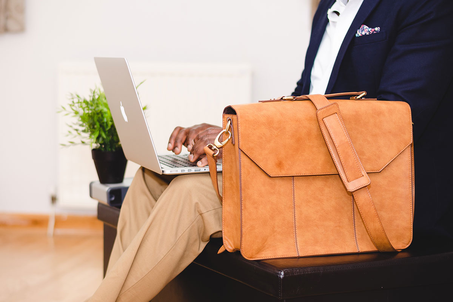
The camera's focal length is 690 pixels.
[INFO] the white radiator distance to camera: 2.7 m
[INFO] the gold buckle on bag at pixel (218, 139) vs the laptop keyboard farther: the laptop keyboard
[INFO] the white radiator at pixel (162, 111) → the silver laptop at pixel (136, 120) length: 1.2 m
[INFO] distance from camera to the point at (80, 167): 2.7 m
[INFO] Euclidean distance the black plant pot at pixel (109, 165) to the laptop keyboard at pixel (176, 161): 0.5 m
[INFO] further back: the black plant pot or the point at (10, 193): the point at (10, 193)
